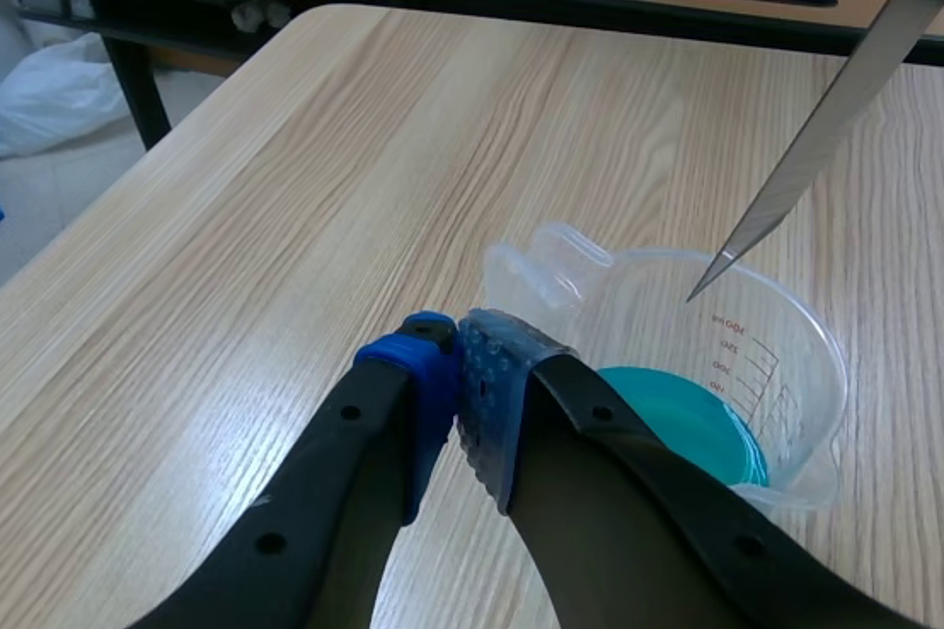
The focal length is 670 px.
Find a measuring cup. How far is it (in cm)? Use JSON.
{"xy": [745, 346], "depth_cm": 22.2}
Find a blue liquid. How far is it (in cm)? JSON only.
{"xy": [684, 415], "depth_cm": 24.8}
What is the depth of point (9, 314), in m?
0.36
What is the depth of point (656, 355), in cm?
25.2
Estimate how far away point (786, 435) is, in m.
0.21
